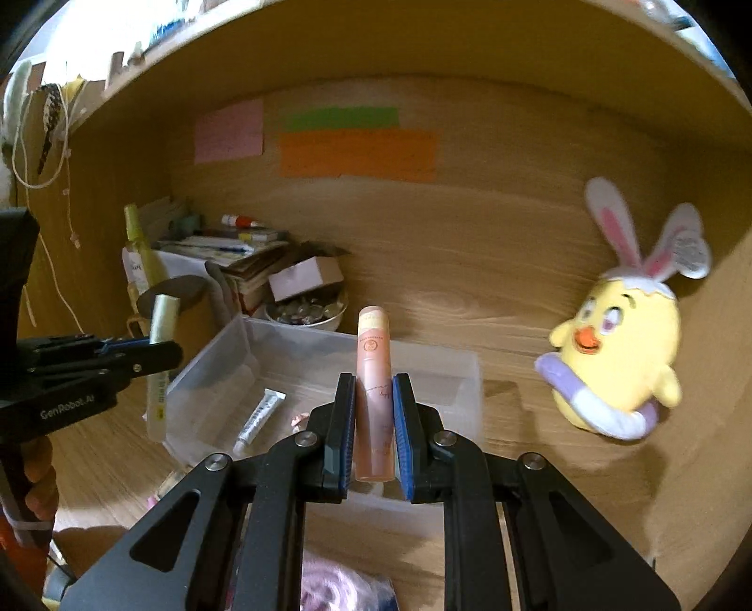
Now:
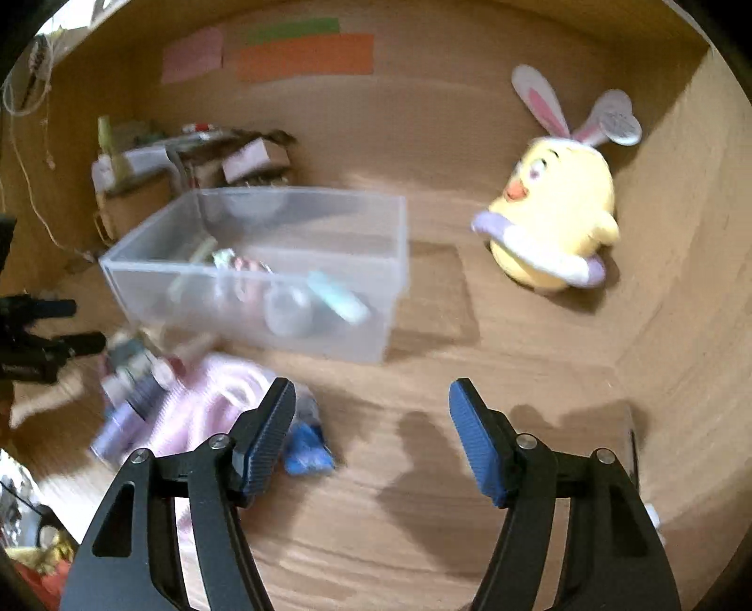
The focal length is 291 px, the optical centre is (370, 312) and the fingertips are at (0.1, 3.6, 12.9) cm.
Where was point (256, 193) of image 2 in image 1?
[313, 333]
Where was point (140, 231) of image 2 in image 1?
[190, 368]
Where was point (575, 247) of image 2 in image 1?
[637, 403]
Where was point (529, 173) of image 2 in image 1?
[603, 322]
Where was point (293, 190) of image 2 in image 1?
[356, 336]
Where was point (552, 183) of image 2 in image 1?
[625, 337]
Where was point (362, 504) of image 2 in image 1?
out of view
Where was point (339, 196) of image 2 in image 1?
[407, 346]
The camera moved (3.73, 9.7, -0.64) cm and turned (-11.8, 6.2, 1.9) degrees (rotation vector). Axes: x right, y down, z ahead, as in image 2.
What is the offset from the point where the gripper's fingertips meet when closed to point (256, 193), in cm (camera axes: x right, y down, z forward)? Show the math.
Same point in image 1: (313, 333)
Lens distortion: too large to triangulate
Depth by eye ≈ 28.4 cm
Right of the camera ≈ -12.6 cm
Down from the camera ≈ -13.1 cm
From the fingertips = (right, down, depth) - fingertips = (-12.6, -13.1, 28.4) - (0.1, 3.6, 12.9) = (-12.7, -16.7, 15.5) cm
Between the fingers? no
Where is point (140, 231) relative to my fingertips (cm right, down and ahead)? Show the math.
Same point in image 1: (190, 368)
Lens distortion: too large to triangulate
Depth by eye ≈ 20.9 cm
Right of the camera ≈ -22.4 cm
Down from the camera ≈ -7.8 cm
From the fingertips = (right, down, depth) - fingertips = (-22.4, -7.8, 20.9) - (0.1, 3.6, 12.9) = (-22.5, -11.4, 8.0) cm
Between the fingers? no
